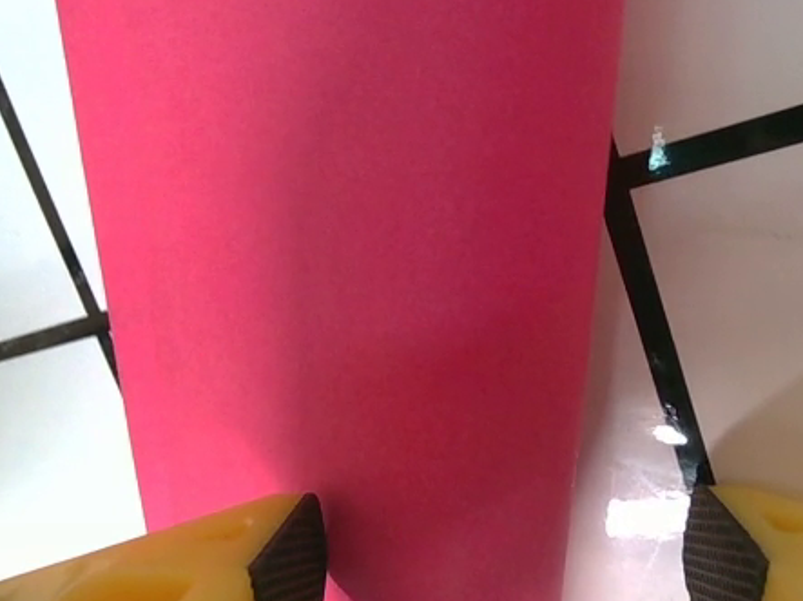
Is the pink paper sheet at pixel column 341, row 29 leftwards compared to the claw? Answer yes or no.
yes
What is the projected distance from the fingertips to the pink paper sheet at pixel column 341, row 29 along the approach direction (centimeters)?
Looks like 2.9 cm.
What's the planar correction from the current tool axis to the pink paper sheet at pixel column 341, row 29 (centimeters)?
You'd move 2.1 cm to the left and 5.8 cm up.
